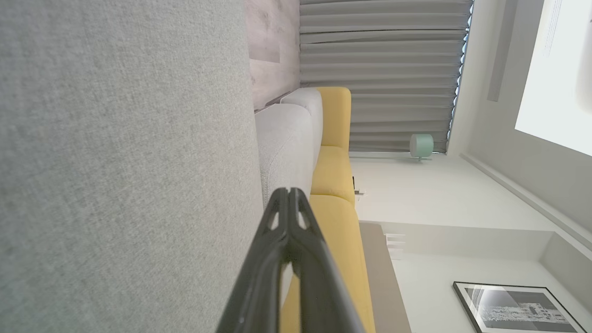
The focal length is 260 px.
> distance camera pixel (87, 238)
I'd say 11.9 centimetres.
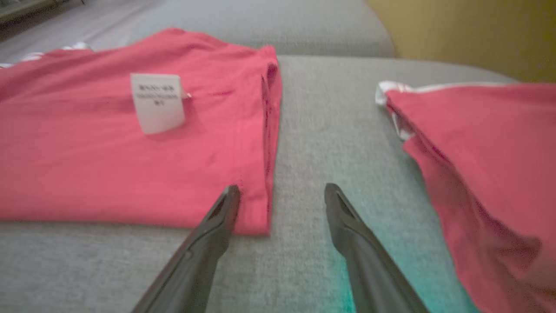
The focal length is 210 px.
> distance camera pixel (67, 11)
I'd say 182.3 centimetres.
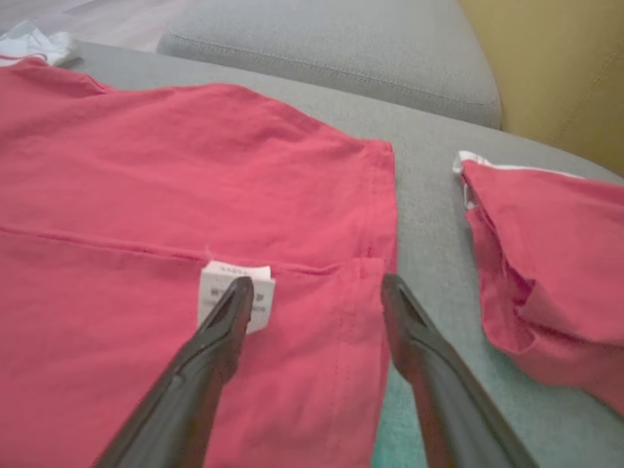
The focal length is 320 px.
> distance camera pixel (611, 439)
I'd say 12.6 centimetres.
